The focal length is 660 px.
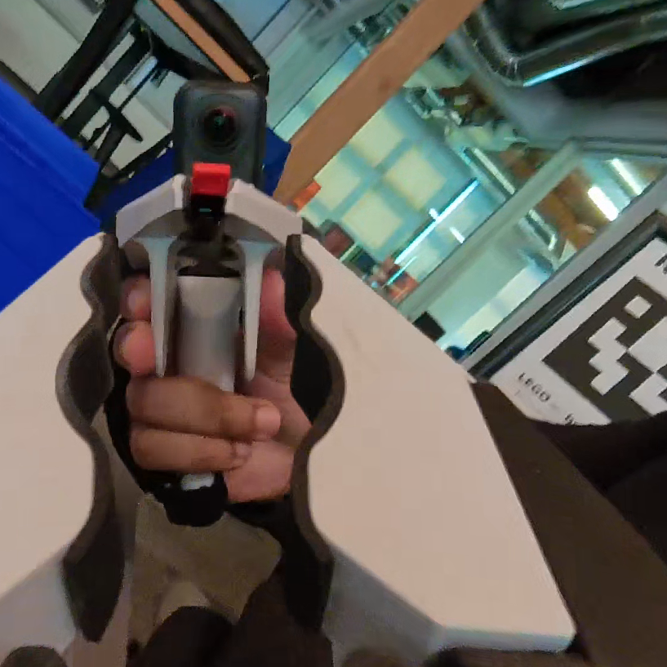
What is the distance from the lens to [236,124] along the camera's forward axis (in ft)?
1.012

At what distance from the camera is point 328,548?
7.3 cm

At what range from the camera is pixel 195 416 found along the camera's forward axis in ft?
0.826

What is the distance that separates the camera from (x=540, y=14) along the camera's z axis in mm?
3774

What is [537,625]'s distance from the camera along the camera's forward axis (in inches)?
2.75

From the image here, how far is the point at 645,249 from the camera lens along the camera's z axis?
884 millimetres

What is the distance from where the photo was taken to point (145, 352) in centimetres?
23.7

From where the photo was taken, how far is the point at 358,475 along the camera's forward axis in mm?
82
